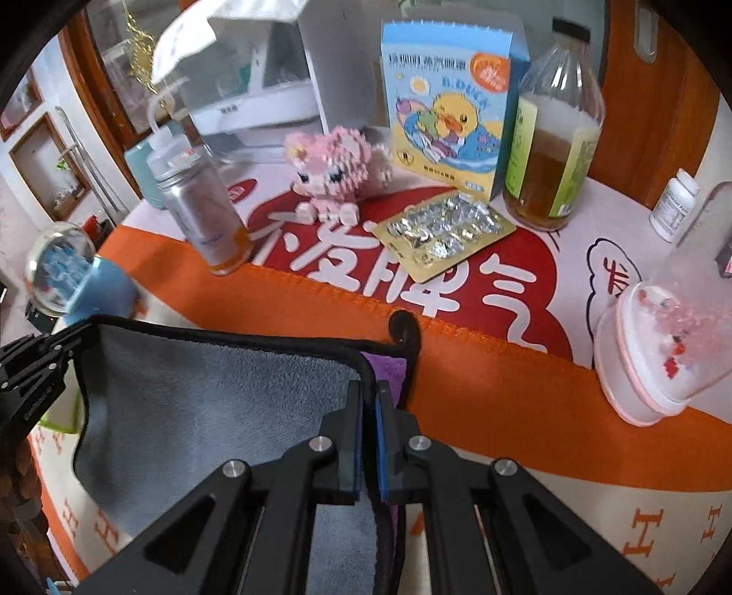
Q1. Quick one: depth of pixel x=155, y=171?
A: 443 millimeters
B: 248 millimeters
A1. B

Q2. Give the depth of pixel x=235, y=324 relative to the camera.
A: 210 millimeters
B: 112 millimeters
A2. A

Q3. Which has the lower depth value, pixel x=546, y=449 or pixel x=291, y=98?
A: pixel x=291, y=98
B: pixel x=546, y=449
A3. B

